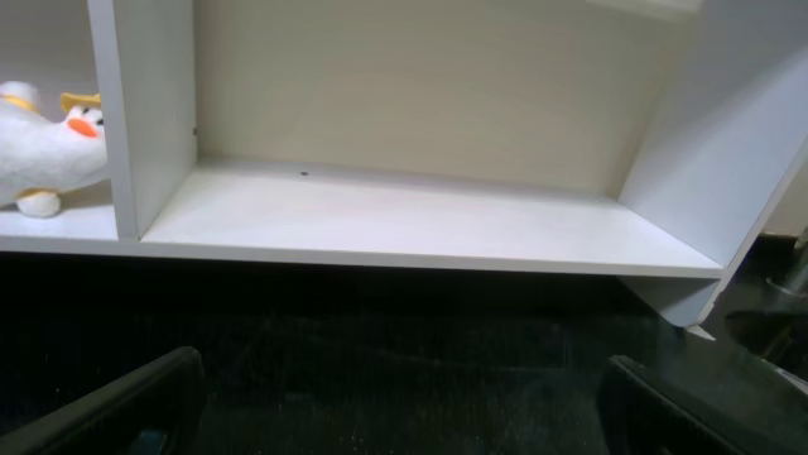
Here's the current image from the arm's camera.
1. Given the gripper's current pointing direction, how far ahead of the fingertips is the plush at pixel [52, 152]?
About 0.202 meters.
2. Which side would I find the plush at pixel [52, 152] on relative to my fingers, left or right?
From what I can see, left.
